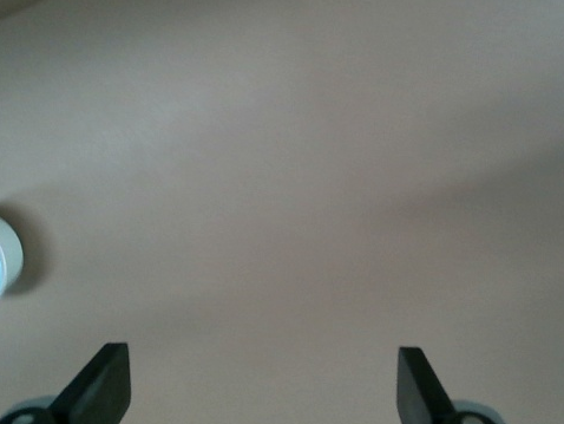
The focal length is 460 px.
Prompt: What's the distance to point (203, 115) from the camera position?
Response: about 50.3 cm

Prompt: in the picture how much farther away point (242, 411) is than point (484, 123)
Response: about 12.1 cm

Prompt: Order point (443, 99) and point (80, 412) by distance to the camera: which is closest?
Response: point (80, 412)

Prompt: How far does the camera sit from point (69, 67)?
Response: about 51.3 cm

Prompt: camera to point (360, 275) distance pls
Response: about 52.0 cm

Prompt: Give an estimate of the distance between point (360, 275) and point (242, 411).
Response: about 23.4 cm

